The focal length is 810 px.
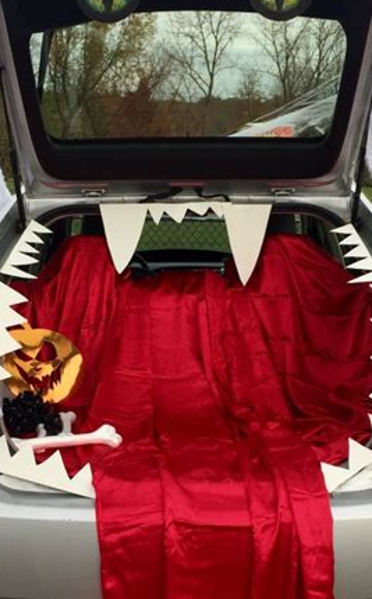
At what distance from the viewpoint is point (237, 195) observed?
336 cm

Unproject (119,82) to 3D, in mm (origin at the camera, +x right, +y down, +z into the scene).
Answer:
(-267, -863, 3332)

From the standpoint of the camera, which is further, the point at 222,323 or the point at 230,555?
the point at 222,323

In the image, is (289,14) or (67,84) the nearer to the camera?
(289,14)

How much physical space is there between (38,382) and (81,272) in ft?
2.18

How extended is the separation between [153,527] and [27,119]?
1.91m

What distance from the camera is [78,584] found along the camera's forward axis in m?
1.96

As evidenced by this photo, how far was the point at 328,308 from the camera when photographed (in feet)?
10.6

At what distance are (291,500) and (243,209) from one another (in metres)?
1.49

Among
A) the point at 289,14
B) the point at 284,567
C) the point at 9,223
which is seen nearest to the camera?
the point at 284,567

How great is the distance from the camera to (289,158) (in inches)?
132

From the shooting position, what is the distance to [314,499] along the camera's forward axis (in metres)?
2.06

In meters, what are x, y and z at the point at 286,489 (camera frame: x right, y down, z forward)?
(0.26, 0.50, 2.10)

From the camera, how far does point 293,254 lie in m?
3.33

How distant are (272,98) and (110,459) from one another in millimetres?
1707

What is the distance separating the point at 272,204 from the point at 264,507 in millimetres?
1541

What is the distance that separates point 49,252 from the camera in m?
3.47

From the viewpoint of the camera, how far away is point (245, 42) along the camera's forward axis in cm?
325

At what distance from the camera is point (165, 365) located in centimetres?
311

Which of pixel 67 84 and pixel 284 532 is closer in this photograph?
pixel 284 532

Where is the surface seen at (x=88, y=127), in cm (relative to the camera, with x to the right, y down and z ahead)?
(-40, -70, 339)

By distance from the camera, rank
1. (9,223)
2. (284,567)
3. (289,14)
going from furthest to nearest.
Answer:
(9,223) > (289,14) > (284,567)

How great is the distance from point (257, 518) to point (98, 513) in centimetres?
40
